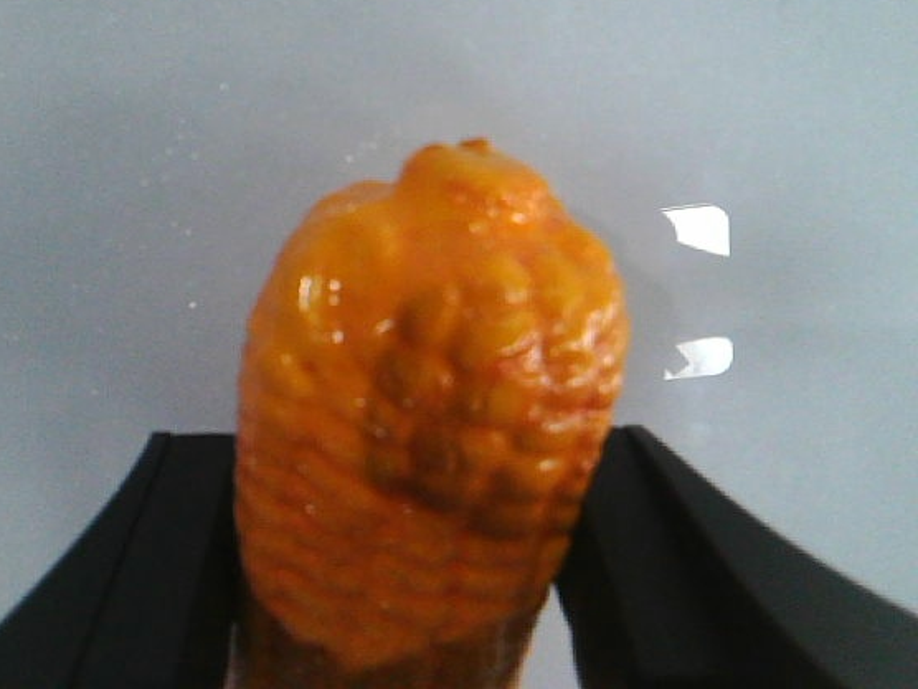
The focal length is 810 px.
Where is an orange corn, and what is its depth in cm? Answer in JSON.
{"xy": [440, 334], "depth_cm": 8.0}
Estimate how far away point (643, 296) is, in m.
0.13
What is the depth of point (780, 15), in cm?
11.3
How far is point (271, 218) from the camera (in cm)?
12.7
